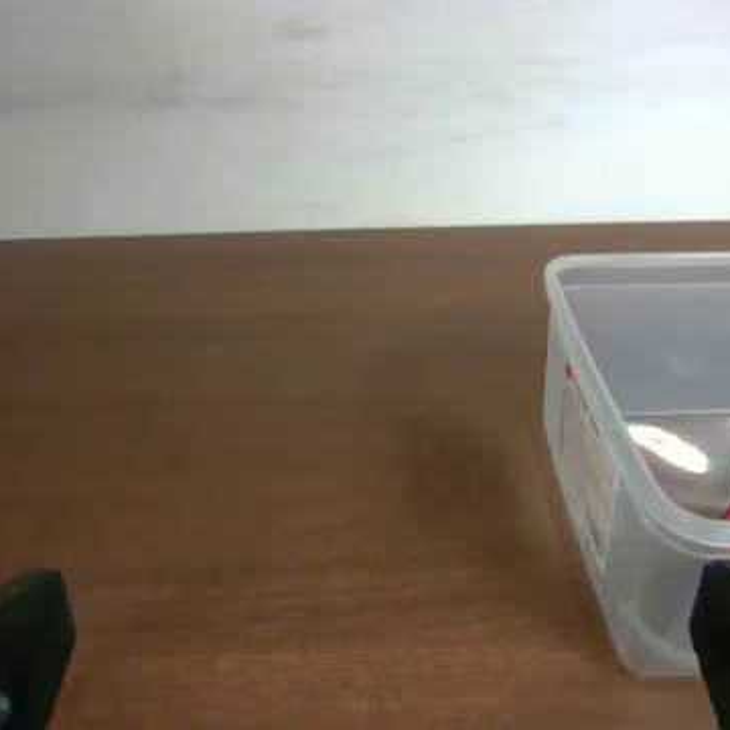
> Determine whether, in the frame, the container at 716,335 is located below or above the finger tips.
above
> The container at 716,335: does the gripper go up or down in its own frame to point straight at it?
down
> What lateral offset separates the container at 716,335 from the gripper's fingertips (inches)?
7.1 inches to the right
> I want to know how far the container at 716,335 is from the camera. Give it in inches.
14.1 inches
